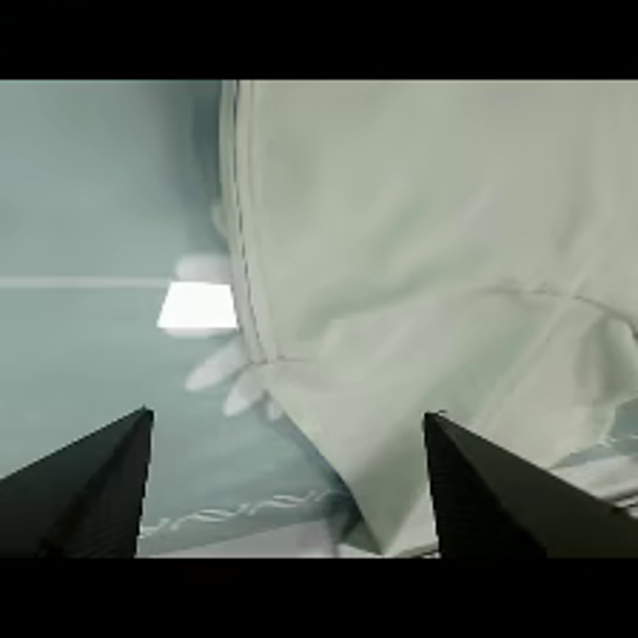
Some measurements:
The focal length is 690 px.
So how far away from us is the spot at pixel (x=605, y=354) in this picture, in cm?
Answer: 36.9 centimetres.
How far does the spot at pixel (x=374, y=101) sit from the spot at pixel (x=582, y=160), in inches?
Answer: 4.3 inches.
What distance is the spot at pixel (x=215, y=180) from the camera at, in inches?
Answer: 7.8 inches.
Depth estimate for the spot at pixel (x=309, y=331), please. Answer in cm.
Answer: 25.1 centimetres.
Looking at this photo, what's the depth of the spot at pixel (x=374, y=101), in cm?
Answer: 21.3 centimetres.
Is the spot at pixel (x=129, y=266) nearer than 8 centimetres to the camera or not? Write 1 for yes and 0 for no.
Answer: 0
